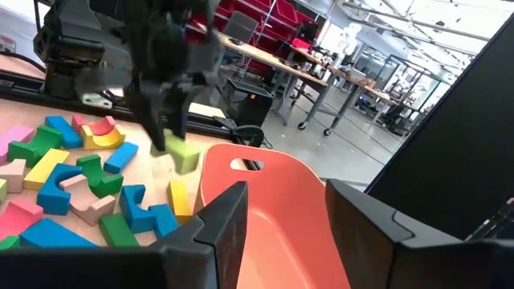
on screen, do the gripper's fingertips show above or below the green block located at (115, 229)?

Above

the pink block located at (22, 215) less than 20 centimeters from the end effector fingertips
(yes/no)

No

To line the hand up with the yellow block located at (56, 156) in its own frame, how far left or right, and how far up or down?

Left by 28.7 centimeters, then down by 8.1 centimeters

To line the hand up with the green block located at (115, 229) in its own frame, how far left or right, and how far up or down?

Left by 17.9 centimeters, then down by 14.2 centimeters

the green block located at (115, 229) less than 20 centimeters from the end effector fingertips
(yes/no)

No

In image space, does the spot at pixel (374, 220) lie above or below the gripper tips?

Below

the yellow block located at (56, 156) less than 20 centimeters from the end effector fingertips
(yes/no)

No

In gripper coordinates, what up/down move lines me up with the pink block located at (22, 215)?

Down by 10.2 centimeters

